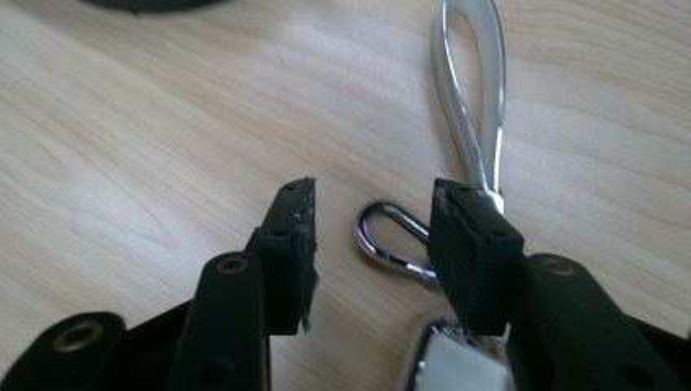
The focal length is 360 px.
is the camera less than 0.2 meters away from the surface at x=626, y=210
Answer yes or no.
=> yes
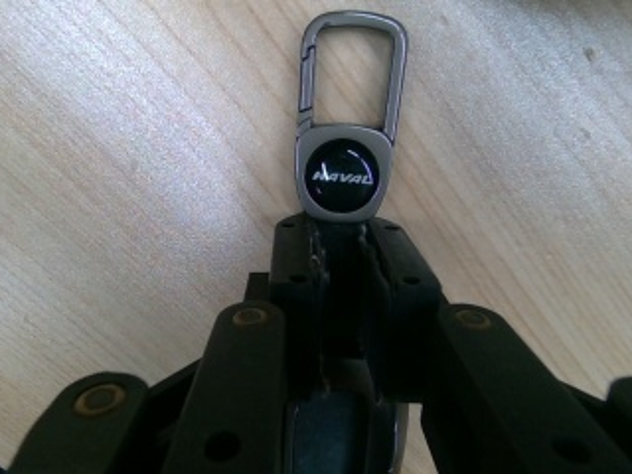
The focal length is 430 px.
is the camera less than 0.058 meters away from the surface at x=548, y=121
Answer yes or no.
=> no
